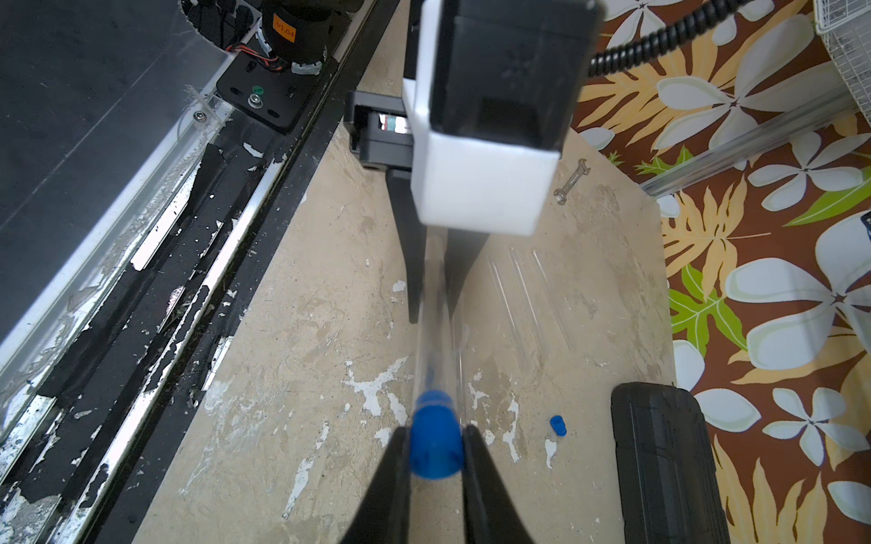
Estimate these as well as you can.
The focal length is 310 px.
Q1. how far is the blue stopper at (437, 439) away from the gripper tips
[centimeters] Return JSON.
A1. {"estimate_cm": 1.3}

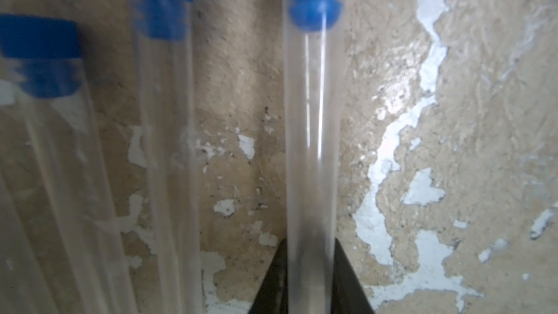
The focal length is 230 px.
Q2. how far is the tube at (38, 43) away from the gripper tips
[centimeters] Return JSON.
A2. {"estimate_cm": 10.6}

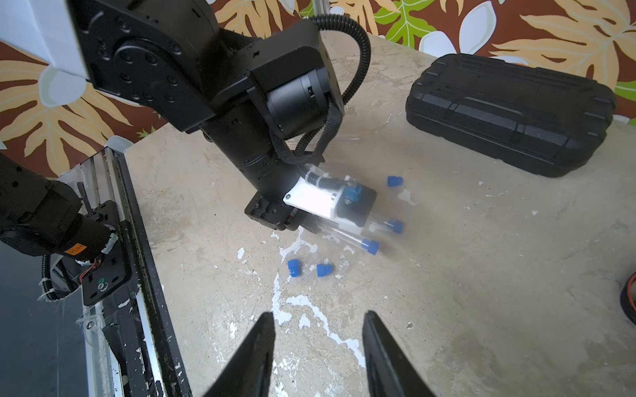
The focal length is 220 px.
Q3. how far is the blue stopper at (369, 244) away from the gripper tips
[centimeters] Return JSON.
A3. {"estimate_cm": 22.8}

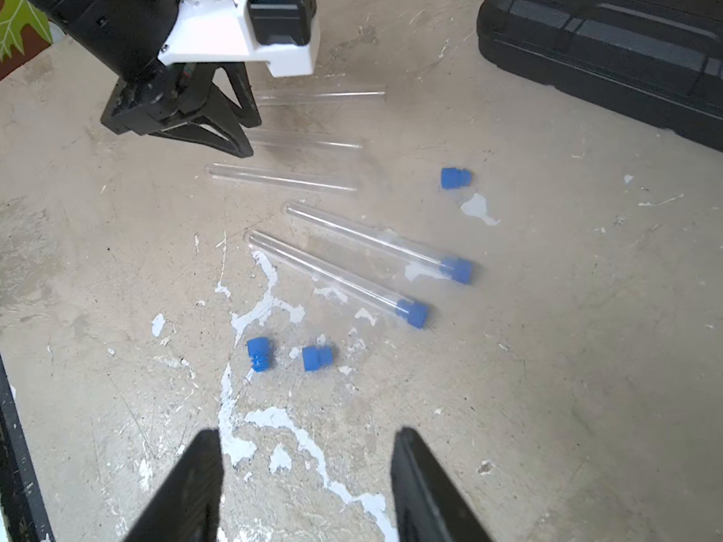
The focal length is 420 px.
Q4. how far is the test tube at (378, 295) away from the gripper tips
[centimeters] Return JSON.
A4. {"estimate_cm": 23.0}

